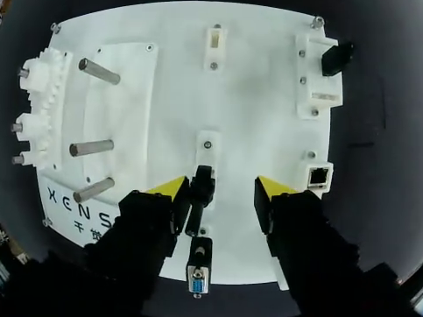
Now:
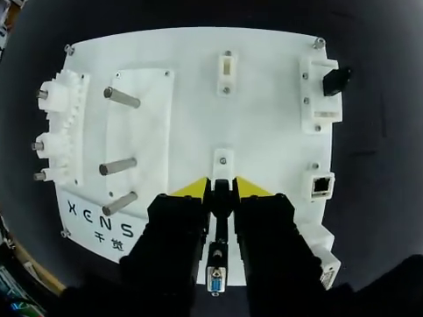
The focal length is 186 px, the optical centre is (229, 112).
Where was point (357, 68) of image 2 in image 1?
[357, 51]
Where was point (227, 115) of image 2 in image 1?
[213, 93]
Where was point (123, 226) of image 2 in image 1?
[101, 215]
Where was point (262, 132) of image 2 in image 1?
[252, 114]
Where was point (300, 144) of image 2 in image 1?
[295, 129]
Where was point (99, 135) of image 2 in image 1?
[78, 115]
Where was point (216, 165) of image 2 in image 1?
[200, 149]
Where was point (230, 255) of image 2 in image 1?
[214, 252]
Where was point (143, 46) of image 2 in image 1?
[128, 21]
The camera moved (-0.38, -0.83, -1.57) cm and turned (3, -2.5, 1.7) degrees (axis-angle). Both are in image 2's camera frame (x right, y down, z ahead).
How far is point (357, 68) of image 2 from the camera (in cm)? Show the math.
Same point in image 1: (357, 51)
Lens distortion: too large to triangulate
Estimated depth ≈ 16.3 cm
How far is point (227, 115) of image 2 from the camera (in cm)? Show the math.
Same point in image 1: (213, 93)
Lens distortion: small
Corrected for the turn = (213, 93) rotated by (-3, 2.5, -1.7) degrees = (221, 103)
Disparity in y = 103 - 115 = -12 px
Pixels from centre = 103 - 112 = -9 px
Depth = (focal length × move down - pixels from centre × move ahead) / disparity = (186 × (-0.83) - (-9) × (-1.57)) / (-12) = (-154.38 - 14.13) / (-12) = -168.51 / (-12) = 14.0 cm
